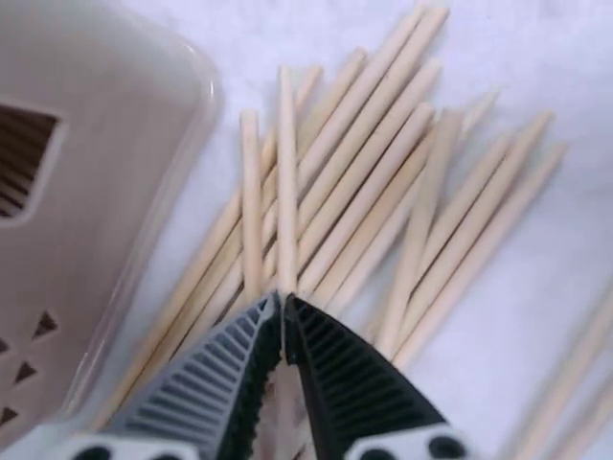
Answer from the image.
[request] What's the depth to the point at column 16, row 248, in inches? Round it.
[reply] About 3 inches from the camera.
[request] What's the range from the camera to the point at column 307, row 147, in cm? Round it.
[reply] It's roughly 13 centimeters from the lens.
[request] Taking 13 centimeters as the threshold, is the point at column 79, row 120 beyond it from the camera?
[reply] No
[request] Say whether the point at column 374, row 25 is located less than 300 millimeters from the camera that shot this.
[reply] Yes
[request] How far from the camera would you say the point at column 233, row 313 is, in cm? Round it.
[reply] Maybe 14 centimeters.
